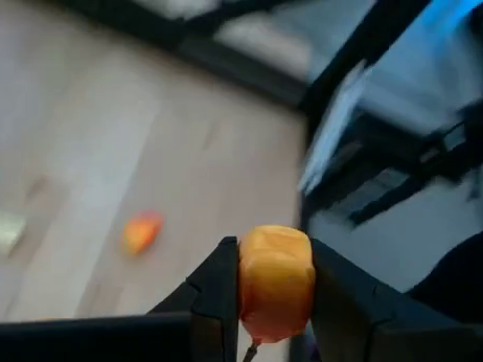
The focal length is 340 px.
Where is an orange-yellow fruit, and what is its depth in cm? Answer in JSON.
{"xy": [276, 270], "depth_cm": 8.7}
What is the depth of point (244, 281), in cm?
8.8
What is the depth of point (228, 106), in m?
0.435
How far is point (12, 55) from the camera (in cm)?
34.9
